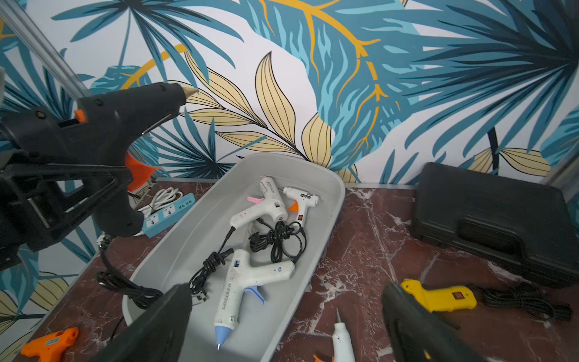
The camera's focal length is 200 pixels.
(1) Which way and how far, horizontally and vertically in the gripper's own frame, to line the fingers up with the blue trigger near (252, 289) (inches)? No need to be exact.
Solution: left by 3, then down by 11
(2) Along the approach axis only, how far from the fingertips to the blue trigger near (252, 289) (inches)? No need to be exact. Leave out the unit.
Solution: 8
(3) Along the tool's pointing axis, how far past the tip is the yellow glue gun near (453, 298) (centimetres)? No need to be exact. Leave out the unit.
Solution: 17
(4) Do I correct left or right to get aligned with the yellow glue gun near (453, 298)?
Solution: right
